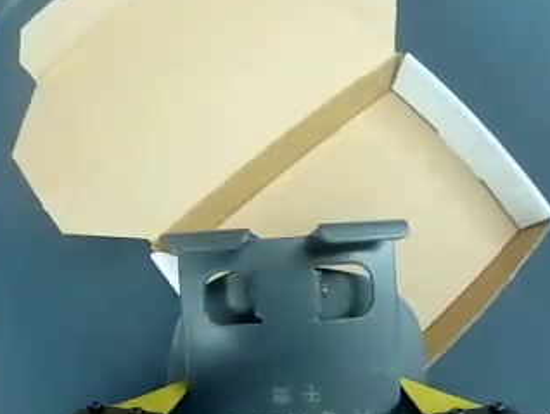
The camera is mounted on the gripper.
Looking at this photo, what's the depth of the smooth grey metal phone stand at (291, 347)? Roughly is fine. Approximately 0.09 m
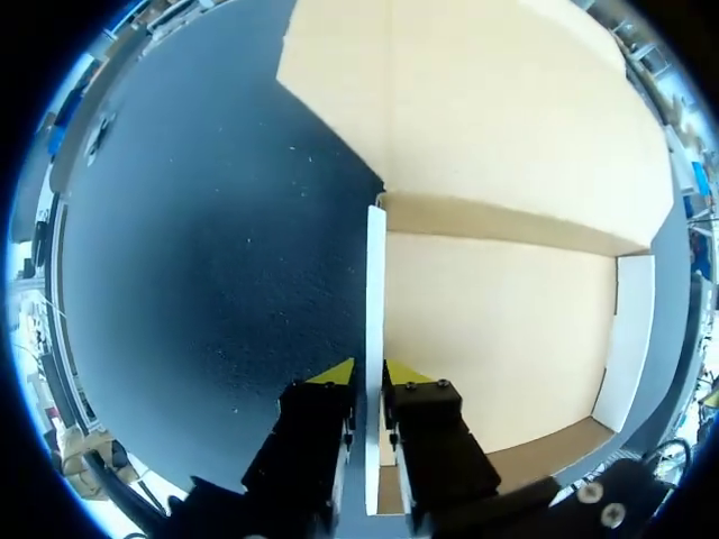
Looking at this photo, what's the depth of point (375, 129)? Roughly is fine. Approximately 0.11 m
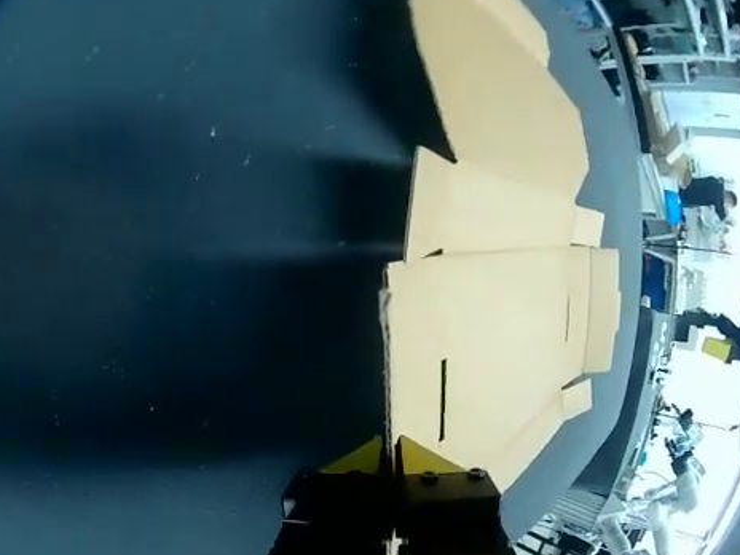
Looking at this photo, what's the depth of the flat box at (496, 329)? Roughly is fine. Approximately 0.18 m
